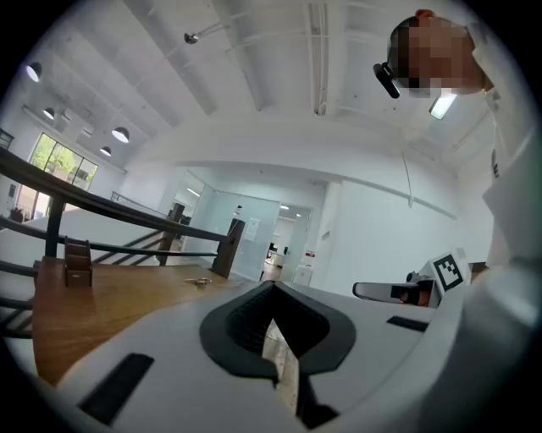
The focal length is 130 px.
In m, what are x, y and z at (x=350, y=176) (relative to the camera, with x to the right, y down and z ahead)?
(1.045, -0.566, 1.471)

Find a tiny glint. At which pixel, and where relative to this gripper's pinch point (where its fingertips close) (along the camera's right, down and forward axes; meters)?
(200, 282), offset (-0.438, 0.333, 0.572)

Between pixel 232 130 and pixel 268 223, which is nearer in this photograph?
pixel 232 130

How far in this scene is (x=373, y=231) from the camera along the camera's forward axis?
4.324 ft

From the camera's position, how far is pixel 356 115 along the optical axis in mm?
1607

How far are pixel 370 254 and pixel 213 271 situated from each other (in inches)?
74.09

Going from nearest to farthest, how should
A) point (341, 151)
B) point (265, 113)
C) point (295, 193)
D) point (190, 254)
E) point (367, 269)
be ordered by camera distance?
point (190, 254)
point (367, 269)
point (341, 151)
point (265, 113)
point (295, 193)

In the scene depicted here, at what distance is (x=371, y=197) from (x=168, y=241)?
131.10 inches

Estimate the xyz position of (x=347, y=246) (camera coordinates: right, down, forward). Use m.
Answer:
(0.908, 0.320, 1.354)

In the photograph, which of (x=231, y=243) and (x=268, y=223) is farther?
(x=268, y=223)

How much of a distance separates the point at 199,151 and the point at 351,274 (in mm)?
3207

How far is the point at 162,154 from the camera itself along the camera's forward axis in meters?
2.558

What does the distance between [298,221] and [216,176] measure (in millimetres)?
3163

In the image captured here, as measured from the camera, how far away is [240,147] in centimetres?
195.1

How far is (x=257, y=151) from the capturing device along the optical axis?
185.6 cm

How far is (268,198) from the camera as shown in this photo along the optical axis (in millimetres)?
3775

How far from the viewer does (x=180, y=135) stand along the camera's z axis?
253.7cm

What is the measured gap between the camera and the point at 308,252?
97.81 inches
